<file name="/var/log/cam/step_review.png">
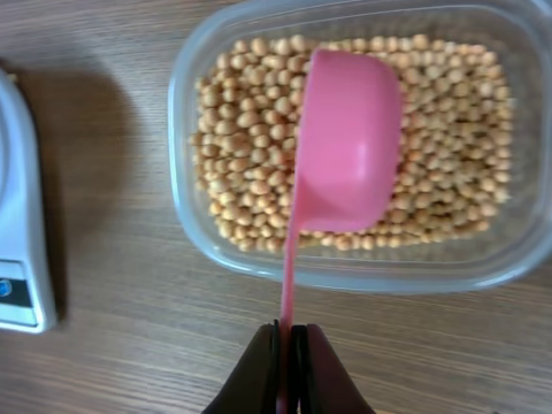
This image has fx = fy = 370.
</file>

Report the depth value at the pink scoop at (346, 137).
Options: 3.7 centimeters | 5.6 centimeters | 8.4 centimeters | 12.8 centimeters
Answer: 12.8 centimeters
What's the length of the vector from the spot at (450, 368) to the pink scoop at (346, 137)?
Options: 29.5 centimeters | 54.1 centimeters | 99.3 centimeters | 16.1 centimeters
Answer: 16.1 centimeters
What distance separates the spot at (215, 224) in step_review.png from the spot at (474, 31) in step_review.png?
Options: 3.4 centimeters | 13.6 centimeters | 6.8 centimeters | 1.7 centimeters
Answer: 13.6 centimeters
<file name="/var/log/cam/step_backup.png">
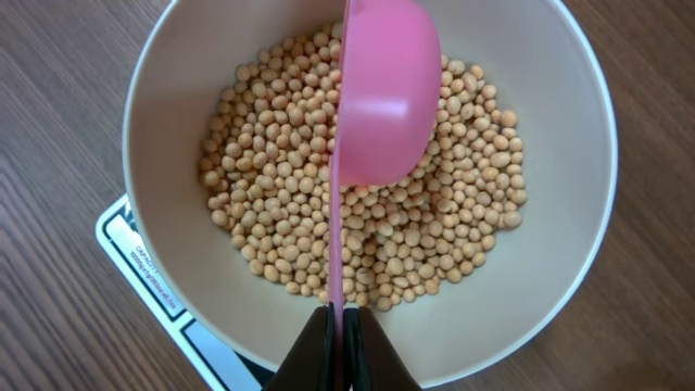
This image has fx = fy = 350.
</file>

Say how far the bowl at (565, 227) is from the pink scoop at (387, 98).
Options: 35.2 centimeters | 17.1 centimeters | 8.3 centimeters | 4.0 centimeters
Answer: 8.3 centimeters
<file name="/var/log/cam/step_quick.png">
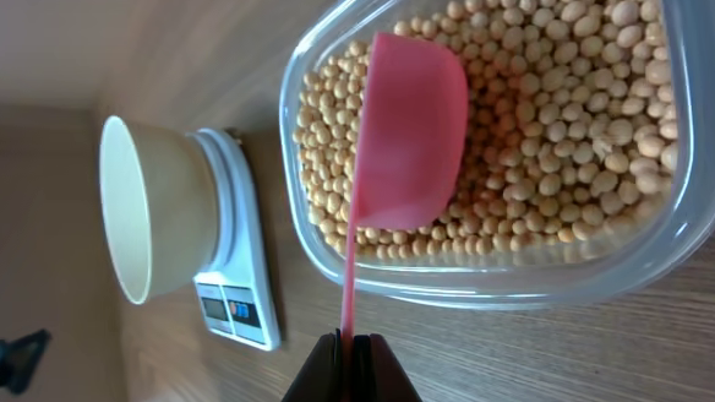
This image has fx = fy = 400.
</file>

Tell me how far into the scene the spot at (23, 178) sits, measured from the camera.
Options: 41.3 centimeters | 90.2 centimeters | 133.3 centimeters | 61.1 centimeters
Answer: 90.2 centimeters
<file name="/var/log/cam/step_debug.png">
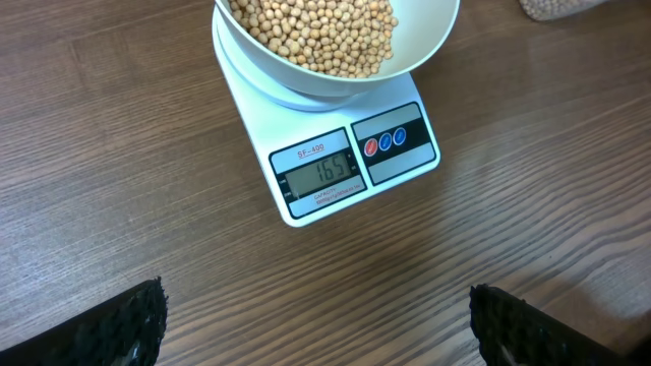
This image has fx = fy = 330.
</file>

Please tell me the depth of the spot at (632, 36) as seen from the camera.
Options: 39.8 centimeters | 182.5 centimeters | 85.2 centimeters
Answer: 39.8 centimeters
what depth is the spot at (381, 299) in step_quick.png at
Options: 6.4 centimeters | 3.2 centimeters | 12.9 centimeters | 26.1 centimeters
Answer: 26.1 centimeters
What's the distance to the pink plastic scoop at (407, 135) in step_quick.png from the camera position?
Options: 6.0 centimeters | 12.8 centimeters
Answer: 12.8 centimeters
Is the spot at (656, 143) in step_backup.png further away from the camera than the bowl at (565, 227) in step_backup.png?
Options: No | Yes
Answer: Yes
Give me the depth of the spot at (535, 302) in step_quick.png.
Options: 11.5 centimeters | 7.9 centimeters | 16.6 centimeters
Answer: 11.5 centimeters
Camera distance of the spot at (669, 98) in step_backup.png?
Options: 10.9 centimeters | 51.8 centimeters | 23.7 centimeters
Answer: 23.7 centimeters
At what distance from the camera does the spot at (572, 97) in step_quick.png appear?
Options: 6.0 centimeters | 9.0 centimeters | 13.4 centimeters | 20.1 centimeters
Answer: 13.4 centimeters
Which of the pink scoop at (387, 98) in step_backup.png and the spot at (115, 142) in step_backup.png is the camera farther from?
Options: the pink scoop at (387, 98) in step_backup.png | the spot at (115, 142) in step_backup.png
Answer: the spot at (115, 142) in step_backup.png
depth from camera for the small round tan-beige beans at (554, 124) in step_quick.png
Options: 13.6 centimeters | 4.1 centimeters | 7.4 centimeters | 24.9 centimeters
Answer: 13.6 centimeters
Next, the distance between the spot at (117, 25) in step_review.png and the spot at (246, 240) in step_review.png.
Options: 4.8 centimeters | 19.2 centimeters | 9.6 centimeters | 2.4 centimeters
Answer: 19.2 centimeters
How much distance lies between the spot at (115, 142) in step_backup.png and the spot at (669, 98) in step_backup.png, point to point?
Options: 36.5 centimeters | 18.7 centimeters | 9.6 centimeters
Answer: 36.5 centimeters
